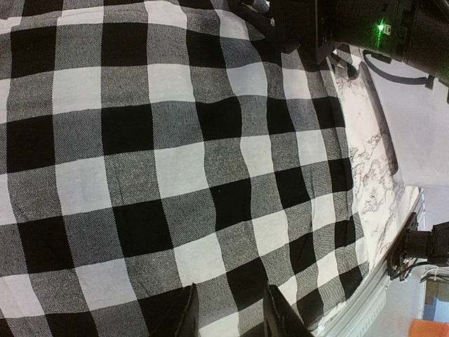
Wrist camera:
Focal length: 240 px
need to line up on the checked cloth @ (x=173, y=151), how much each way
45 mm left / 26 mm up

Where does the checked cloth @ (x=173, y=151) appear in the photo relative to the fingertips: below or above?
above

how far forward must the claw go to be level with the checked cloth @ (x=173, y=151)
111 mm

